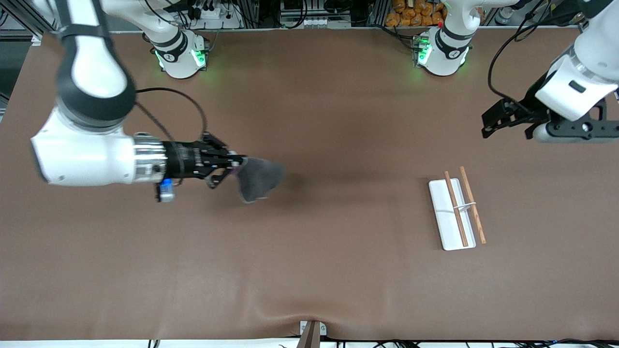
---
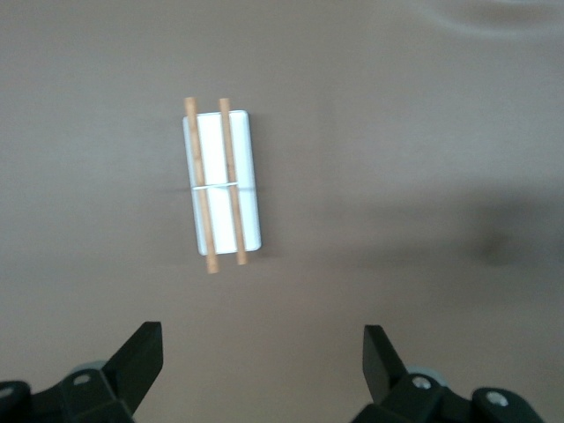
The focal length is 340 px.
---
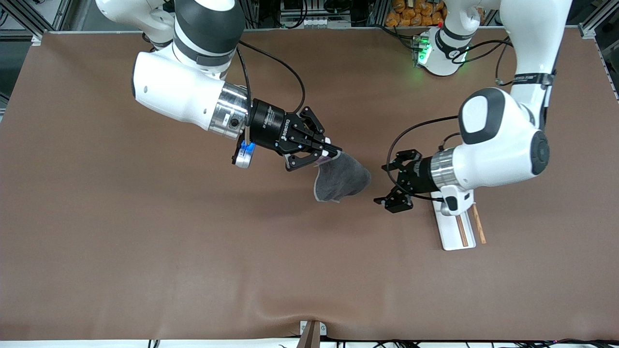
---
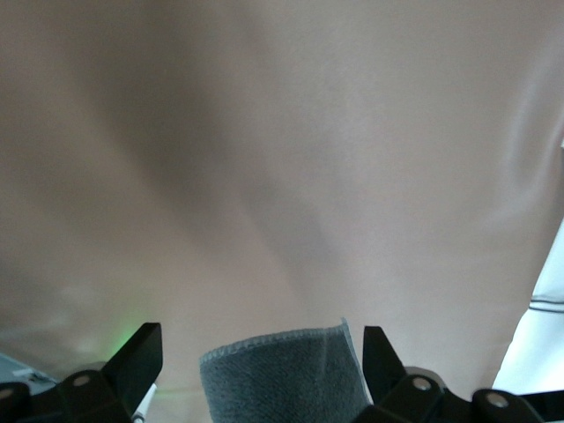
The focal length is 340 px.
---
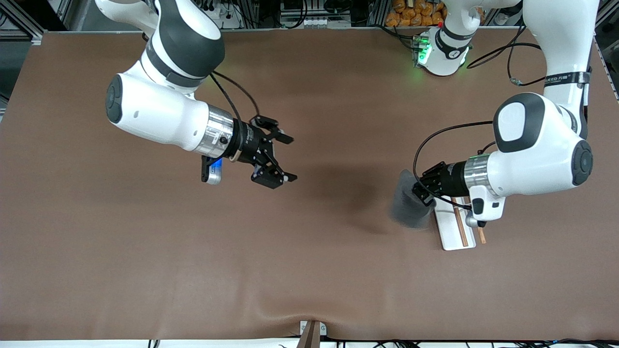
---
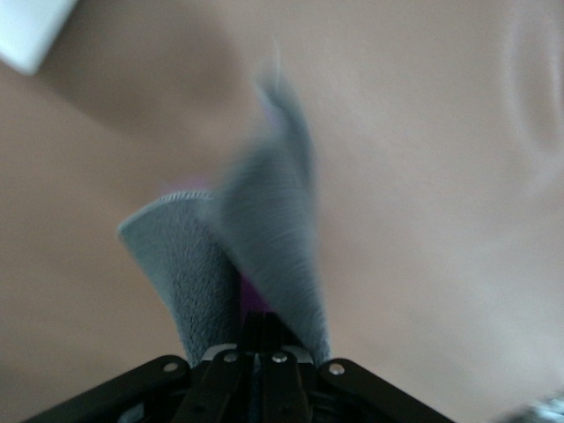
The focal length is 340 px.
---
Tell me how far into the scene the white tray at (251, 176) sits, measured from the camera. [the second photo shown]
around 23 inches
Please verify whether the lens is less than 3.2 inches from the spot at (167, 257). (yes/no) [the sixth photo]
no
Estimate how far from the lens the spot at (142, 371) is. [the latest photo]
around 4 inches
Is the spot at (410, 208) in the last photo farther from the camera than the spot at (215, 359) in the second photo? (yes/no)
no
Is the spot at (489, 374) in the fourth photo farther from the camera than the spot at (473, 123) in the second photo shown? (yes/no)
yes
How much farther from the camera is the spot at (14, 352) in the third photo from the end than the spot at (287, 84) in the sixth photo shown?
15 inches
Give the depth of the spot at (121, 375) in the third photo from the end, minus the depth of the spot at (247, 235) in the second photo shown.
-18 inches
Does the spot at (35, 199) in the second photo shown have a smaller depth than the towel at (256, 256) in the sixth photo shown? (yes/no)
no
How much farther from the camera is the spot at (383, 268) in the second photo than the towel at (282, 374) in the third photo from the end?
18 inches
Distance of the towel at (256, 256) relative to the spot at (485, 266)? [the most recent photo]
around 23 inches
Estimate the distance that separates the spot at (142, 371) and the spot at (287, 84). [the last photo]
around 13 inches
